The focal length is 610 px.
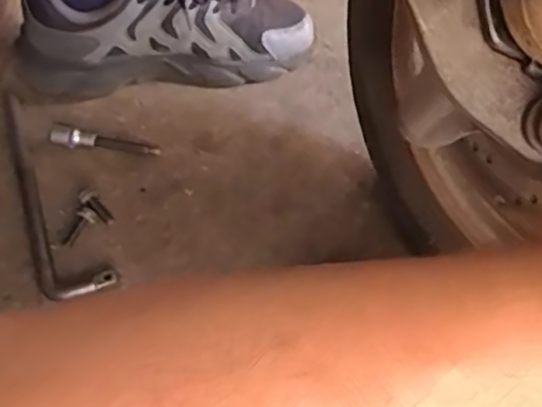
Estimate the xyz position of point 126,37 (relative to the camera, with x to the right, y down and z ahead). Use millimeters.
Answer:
(-130, -149, 549)

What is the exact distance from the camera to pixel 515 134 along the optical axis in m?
0.179

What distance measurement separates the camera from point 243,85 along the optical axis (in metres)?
0.603

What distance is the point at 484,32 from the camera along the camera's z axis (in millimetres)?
167

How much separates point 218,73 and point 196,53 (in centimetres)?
2.8

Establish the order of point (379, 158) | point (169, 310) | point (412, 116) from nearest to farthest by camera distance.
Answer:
point (169, 310)
point (412, 116)
point (379, 158)

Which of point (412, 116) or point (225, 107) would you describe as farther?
point (225, 107)

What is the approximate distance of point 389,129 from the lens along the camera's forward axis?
0.449 meters

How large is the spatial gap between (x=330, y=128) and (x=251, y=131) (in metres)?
0.074

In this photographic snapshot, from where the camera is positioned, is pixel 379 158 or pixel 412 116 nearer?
pixel 412 116

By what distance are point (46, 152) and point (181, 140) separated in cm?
12.4

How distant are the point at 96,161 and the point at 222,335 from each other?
1.433 feet

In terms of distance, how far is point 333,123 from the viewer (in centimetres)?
57.3

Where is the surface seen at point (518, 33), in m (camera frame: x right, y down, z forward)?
(0.064, -0.044, 0.157)

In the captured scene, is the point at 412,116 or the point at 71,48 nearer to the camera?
the point at 412,116

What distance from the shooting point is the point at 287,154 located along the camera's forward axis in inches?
21.83

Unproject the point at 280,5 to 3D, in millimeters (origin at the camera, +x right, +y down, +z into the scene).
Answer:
(9, -196, 603)

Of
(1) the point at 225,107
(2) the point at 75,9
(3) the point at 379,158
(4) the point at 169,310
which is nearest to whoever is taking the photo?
(4) the point at 169,310

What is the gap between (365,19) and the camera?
435 mm

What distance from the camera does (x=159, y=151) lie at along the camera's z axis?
556mm

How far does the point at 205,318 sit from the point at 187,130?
0.436 metres

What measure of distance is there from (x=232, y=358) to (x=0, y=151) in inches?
19.45

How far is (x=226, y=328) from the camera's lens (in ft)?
0.494
